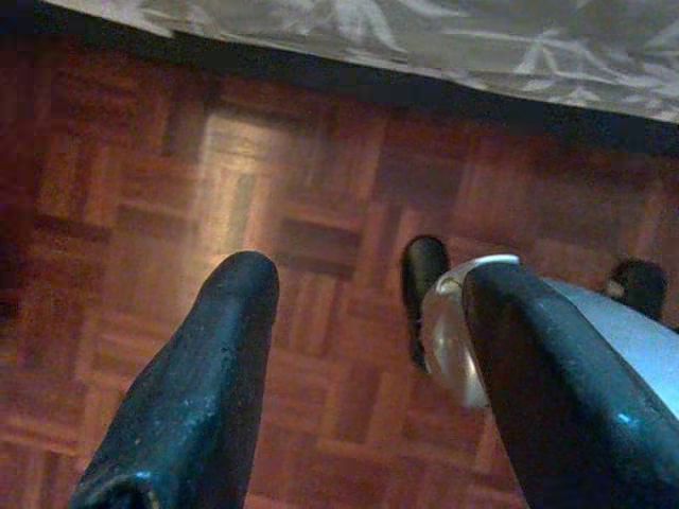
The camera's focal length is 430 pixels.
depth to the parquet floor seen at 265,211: 66.7 centimeters
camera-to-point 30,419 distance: 71.1 centimeters
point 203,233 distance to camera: 66.9 centimeters
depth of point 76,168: 67.1 centimeters
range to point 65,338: 69.5 centimeters
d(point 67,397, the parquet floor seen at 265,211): 44.7 centimeters
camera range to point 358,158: 65.5 centimeters
